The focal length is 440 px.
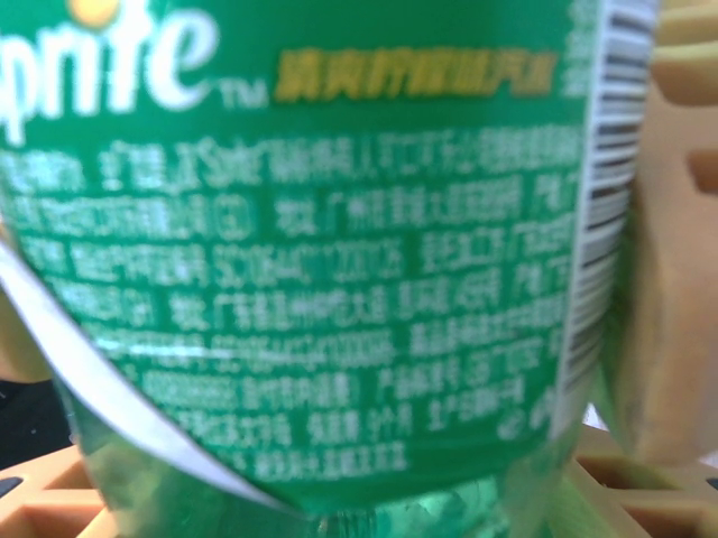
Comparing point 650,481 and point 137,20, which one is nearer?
point 137,20

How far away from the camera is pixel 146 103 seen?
42mm

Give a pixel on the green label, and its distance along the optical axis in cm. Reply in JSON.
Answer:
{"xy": [314, 224], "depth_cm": 4.4}

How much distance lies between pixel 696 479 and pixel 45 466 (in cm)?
9.6

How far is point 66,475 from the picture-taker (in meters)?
0.07

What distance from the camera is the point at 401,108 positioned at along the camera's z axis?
42 mm

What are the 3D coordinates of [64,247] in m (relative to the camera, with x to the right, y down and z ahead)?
(-0.031, -0.002, 0.047)

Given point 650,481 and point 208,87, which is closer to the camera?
point 208,87

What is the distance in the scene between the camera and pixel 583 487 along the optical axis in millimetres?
61

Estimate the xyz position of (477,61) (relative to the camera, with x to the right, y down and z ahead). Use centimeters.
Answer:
(1.1, -1.9, 4.1)

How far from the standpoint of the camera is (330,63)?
4.0 centimetres

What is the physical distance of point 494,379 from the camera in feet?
0.17

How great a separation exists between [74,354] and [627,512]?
7.1cm

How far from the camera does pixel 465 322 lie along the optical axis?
0.05 meters

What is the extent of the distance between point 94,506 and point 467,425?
5.0cm

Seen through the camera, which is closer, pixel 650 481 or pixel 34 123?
pixel 34 123

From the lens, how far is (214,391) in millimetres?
49
